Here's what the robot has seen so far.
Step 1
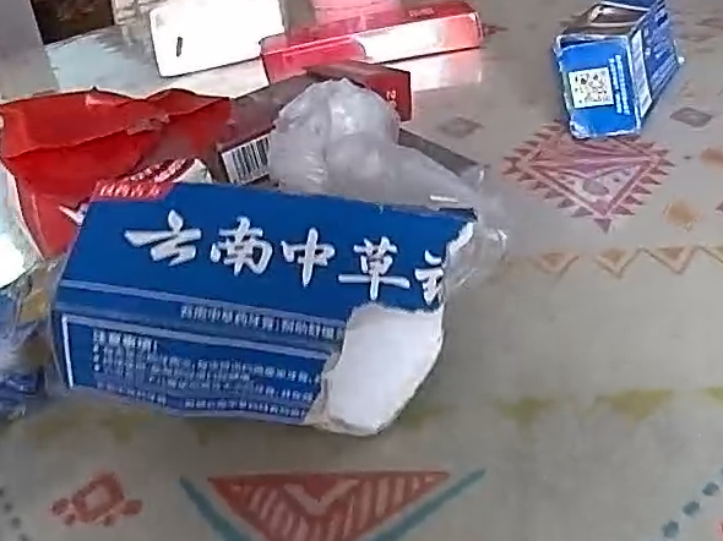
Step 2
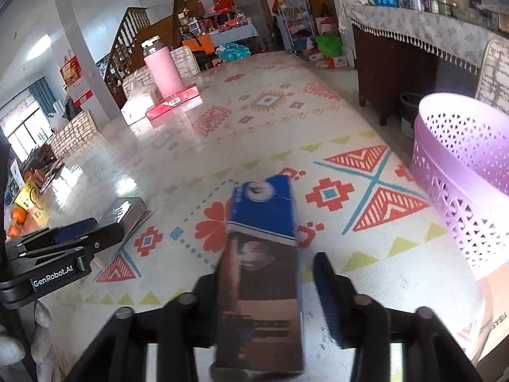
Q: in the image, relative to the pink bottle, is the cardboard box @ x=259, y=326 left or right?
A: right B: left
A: A
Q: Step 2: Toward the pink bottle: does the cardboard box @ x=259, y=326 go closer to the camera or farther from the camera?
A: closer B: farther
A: B
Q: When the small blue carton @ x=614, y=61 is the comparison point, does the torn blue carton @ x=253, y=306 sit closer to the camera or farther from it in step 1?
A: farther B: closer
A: B
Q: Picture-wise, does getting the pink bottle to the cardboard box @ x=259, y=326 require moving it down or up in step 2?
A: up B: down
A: B
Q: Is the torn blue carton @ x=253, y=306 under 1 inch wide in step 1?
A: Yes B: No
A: B
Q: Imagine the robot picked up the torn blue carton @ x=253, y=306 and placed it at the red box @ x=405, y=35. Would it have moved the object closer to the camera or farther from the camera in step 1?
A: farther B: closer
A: A
